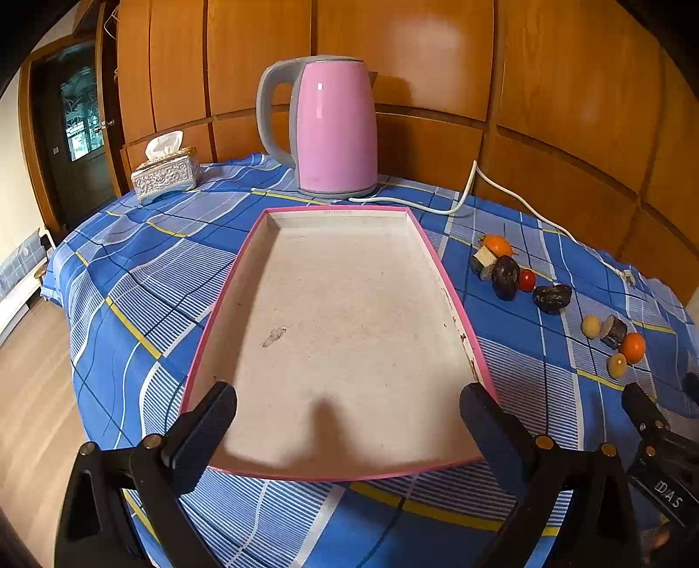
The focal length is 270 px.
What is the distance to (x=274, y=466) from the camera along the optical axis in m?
0.134

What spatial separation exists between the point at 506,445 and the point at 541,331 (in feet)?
0.719

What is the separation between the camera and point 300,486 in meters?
0.130

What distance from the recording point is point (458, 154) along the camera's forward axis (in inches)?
17.34

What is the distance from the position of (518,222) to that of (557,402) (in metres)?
0.357

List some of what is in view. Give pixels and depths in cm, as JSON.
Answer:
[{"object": "pink kettle", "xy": [334, 127], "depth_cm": 33.1}, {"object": "pink-rimmed tray", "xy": [434, 260], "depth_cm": 24.1}]

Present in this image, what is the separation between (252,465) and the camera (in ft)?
0.436

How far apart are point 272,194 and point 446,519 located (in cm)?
48.4

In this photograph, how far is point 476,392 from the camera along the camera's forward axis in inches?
3.67

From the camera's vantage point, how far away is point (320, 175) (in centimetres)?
38.4

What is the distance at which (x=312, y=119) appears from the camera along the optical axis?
324 mm

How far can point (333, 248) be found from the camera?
30.0 centimetres

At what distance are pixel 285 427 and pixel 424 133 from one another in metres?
0.543

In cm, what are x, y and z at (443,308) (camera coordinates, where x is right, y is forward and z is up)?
(8.3, 22.2, -0.3)

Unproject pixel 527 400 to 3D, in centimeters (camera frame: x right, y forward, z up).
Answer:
(14.2, 16.8, -7.5)

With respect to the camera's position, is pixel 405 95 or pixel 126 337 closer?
pixel 126 337

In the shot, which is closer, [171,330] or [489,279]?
[171,330]

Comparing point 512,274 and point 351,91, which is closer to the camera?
point 512,274
